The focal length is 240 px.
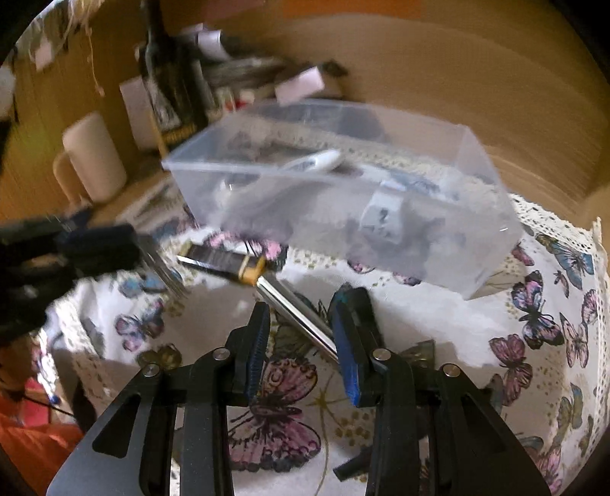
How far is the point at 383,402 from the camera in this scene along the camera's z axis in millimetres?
57

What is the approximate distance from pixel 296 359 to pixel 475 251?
0.127m

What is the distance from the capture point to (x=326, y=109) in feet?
0.752

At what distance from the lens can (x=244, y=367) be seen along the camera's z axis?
7.1cm

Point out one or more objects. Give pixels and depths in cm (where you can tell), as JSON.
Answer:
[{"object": "clear plastic box", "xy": [487, 244]}, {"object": "black clip", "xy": [352, 463]}, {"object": "cream cylinder", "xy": [93, 156]}, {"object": "silver metal pen", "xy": [297, 312], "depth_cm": 14.1}, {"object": "small white charger", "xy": [383, 213], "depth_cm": 12.6}]

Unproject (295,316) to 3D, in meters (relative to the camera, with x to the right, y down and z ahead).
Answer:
(-0.003, 0.038, 0.141)

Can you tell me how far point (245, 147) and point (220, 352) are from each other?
0.847ft

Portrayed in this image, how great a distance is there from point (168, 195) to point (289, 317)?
0.228 meters

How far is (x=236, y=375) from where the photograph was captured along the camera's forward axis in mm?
68

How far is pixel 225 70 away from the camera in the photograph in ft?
0.775

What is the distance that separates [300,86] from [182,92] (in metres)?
0.160

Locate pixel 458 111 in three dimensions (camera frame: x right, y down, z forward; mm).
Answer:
(216, -193, 222)

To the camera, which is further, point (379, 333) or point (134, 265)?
point (379, 333)

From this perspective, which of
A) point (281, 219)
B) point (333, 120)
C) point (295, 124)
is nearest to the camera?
point (281, 219)

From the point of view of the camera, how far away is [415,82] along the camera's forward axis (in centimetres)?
22.8

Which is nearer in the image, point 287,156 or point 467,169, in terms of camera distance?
point 467,169

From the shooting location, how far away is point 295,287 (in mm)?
164

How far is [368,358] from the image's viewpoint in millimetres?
78
